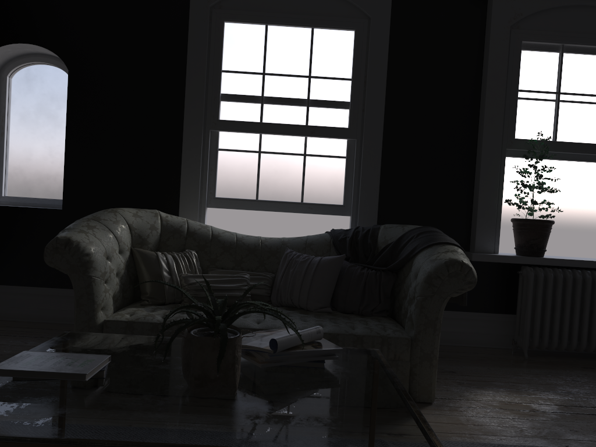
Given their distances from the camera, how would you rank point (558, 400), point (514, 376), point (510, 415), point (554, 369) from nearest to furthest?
point (510, 415), point (558, 400), point (514, 376), point (554, 369)

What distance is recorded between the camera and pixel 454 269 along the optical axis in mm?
3268

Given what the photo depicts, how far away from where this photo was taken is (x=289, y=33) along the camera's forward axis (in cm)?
479

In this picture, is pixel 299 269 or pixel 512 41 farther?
pixel 512 41

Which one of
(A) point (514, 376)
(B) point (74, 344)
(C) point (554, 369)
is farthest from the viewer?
(C) point (554, 369)

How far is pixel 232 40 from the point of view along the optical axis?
15.7 feet

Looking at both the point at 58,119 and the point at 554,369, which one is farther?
the point at 58,119

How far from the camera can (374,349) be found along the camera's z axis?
2369mm

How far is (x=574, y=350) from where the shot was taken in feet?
15.6

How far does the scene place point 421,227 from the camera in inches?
155

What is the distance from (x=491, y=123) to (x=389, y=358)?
264 centimetres

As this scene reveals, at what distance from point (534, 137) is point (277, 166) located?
8.00 feet

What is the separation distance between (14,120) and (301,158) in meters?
2.93

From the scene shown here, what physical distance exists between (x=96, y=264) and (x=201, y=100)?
2.05 metres

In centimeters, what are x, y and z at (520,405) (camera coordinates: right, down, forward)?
(146, 113, 340)

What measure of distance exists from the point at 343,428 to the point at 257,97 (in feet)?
12.6

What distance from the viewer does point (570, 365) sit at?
4.50m

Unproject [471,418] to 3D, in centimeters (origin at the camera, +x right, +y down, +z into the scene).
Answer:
(105, 111, 312)

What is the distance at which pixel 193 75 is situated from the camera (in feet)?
15.5

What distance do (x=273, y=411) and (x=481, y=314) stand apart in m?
3.91

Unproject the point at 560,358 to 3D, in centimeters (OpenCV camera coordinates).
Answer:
(240, 114, 472)

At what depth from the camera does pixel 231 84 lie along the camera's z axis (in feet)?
15.7
